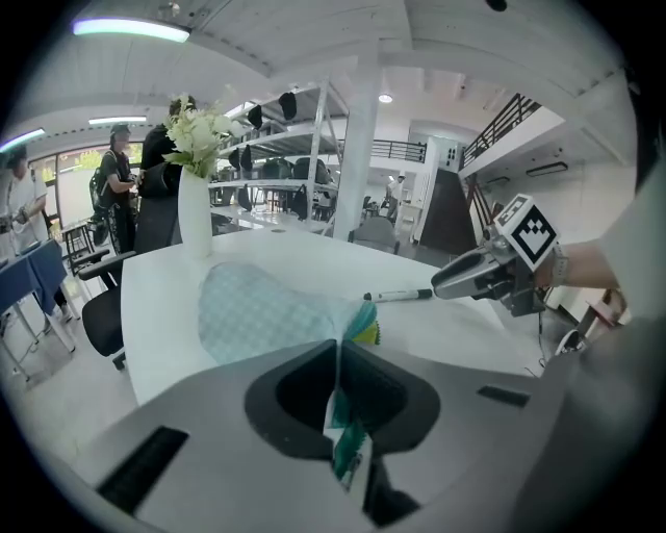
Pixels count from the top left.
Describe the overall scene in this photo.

A gripper is working over a white table in a bright, open indoor space, with a checked cloth and white flowers on the table. Another gripper with a black-and-white square marker reaches in from the right. People, chairs and metal shelving can be seen in the background.

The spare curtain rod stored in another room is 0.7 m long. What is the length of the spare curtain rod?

0.7 m

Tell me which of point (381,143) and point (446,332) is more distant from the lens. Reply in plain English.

It's point (381,143).

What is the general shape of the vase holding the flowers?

The vase is a tall, rounded cylinder.

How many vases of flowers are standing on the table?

There is one vase of flowers on the table.

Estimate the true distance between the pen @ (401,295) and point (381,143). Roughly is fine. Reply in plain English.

Looks like 720 cm.

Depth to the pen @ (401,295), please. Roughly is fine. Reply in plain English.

Depth: 26 cm.

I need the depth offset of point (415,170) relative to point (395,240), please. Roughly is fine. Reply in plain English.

Estimated 351 cm.

